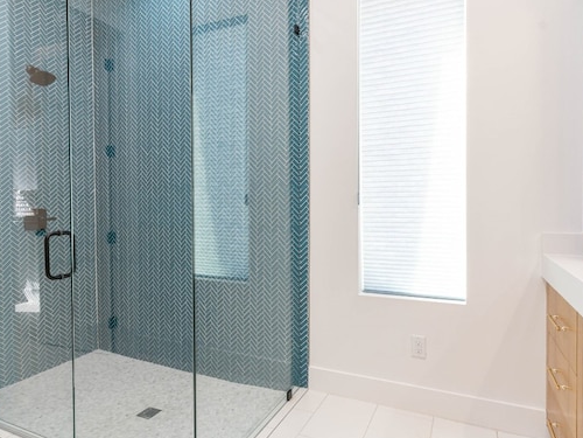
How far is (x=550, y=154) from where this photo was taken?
1.78 m

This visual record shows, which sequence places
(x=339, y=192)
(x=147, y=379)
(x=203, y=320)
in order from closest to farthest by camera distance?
1. (x=203, y=320)
2. (x=147, y=379)
3. (x=339, y=192)

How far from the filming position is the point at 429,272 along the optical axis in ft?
6.88

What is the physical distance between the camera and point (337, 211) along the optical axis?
226 cm

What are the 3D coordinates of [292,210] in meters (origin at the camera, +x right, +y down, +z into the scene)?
(0.01, -0.05, 2.33)

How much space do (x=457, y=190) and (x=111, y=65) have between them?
1.89 metres

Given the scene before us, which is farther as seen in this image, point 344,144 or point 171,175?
point 344,144

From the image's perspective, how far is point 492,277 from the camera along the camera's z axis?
1.91 metres

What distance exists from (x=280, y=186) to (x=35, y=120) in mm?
1292

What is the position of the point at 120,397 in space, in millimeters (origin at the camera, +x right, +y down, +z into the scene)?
(-854, 893, 1940)

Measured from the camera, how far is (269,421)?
2.02 metres

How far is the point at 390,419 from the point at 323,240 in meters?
1.03

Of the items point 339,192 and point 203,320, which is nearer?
point 203,320

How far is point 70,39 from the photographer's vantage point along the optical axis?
188 centimetres

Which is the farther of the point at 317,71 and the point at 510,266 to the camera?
the point at 317,71

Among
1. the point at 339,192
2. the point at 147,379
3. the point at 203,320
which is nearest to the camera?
the point at 203,320

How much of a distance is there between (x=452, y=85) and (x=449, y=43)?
22 cm

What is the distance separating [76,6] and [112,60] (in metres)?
0.35

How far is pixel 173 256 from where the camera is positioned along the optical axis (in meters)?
1.70

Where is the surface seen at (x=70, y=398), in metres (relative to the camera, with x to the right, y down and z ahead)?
(-1.05, 0.86, 1.86)

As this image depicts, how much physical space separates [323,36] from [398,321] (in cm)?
173

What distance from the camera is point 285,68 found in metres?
2.21

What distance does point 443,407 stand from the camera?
2011 millimetres
